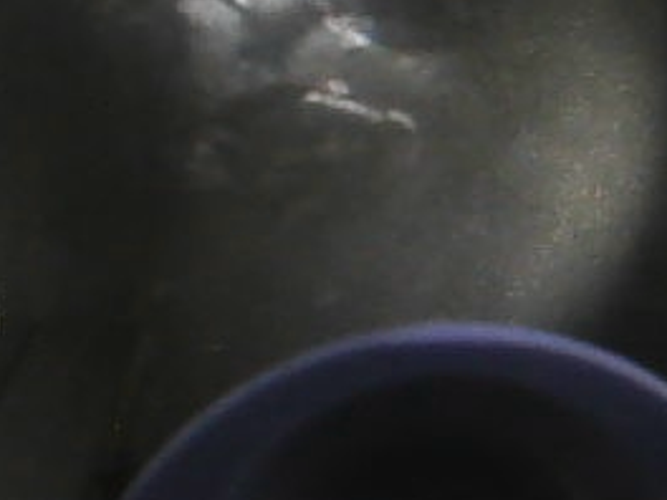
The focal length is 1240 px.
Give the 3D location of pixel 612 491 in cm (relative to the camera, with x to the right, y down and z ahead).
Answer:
(2.3, 2.0, 10.2)

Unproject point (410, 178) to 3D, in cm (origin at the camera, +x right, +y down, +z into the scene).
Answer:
(1.2, -1.1, 19.3)

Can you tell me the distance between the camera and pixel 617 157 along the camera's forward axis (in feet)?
0.639

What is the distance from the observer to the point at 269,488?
10.5cm

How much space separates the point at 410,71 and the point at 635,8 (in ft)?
0.121

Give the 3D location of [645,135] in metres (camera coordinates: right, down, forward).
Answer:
(0.050, -0.018, 0.193)

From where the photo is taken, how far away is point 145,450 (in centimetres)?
11.4

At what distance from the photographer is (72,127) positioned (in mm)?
186

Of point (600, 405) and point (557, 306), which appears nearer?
point (600, 405)

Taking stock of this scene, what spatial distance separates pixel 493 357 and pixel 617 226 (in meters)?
0.101

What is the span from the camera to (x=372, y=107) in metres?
0.189

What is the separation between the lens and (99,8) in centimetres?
18.2

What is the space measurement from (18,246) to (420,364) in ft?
0.339

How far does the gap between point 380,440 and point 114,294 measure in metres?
0.095

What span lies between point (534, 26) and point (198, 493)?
113 millimetres

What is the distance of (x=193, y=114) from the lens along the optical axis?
186 mm

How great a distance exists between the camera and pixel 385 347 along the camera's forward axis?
0.100m

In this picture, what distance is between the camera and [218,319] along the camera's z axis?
197 millimetres
